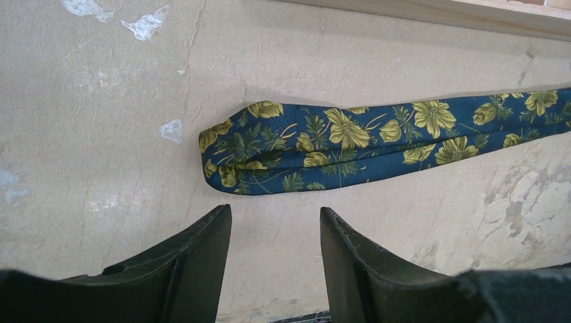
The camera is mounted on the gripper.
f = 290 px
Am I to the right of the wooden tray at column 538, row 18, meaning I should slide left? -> No
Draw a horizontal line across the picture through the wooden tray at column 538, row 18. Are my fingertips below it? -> Yes
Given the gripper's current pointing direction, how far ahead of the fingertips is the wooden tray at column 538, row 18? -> 15.5 cm
